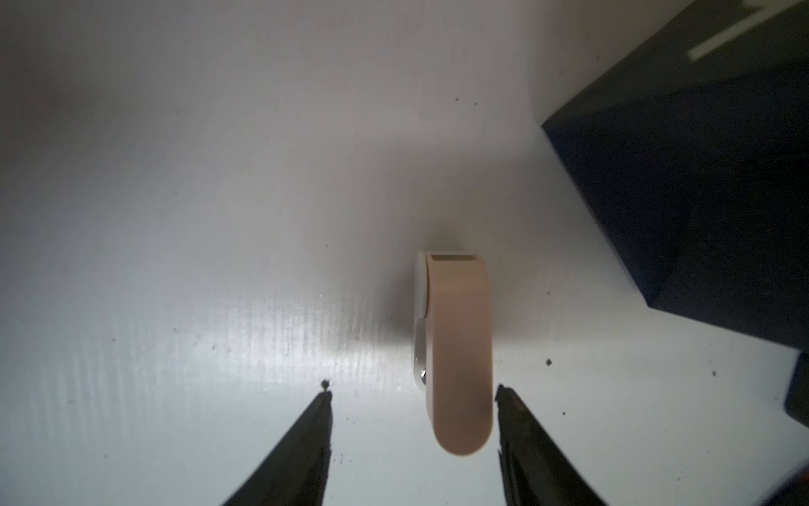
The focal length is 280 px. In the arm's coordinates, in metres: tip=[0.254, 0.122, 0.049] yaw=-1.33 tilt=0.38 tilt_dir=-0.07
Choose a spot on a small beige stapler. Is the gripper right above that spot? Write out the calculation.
Small beige stapler: pixel (457, 350)
Where the gripper would land: (401, 348)
Error right in the picture ≈ 0.016 m
Error up in the picture ≈ 0.018 m
Picture right, in the arm's axes = (cos(yaw), sin(yaw)) = (cos(-1.33), sin(-1.33)) = (0.238, -0.971)
Picture up, in the arm's axes = (-sin(yaw), cos(yaw)) = (0.971, 0.238)
Move = error right × picture right + error up × picture up = 0.016 × (0.238, -0.971) + 0.018 × (0.971, 0.238) = (0.021, -0.011) m
New position = tip + move = (0.254, 0.122) + (0.021, -0.011) = (0.275, 0.111) m
Length of the move = √(0.021² + (-0.011)²) = 0.024 m
Lined up (within 0.02 m)? 0.024 ≥ 0.02, so no
